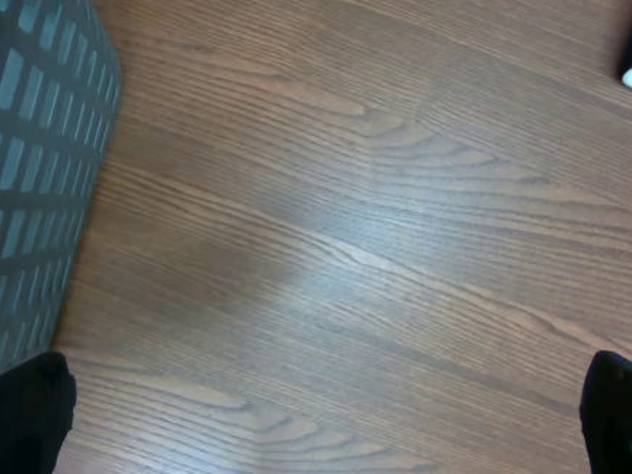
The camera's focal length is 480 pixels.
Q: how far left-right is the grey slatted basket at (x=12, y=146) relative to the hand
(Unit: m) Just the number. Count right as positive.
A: -0.140
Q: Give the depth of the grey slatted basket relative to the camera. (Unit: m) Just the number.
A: 0.226
